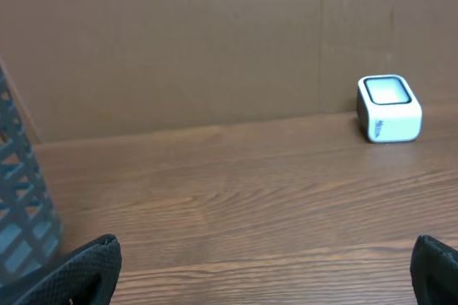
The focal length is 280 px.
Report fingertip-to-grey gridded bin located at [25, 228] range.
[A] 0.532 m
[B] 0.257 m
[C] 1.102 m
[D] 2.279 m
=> B
